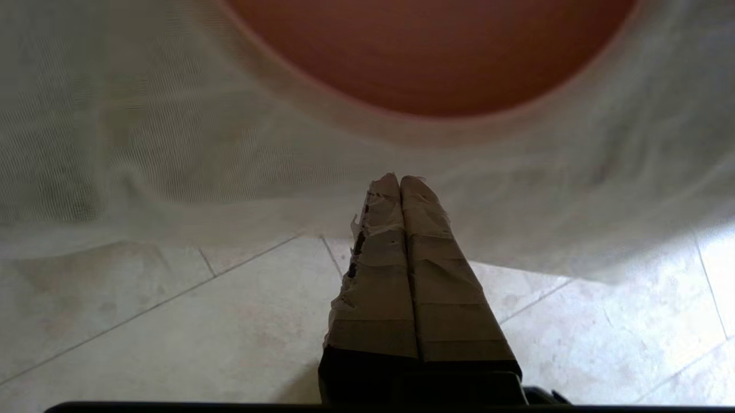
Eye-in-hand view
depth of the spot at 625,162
21.4cm
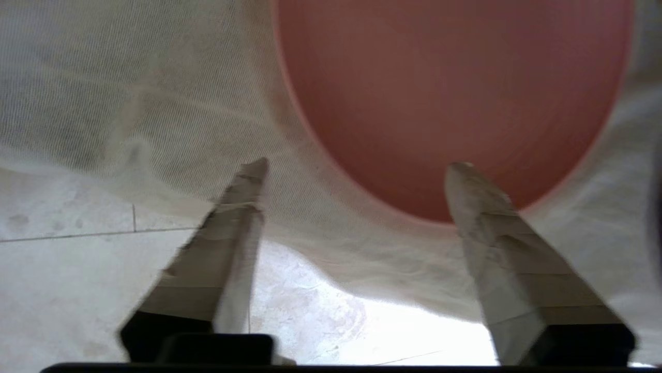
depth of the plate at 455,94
18.8cm
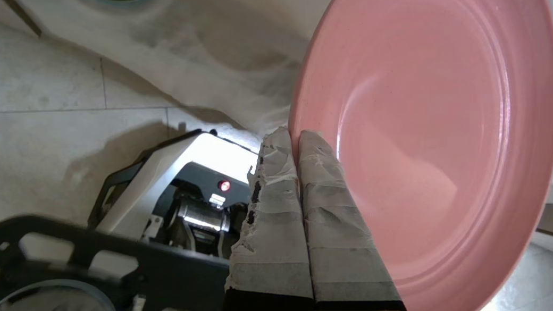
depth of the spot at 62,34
73.0cm
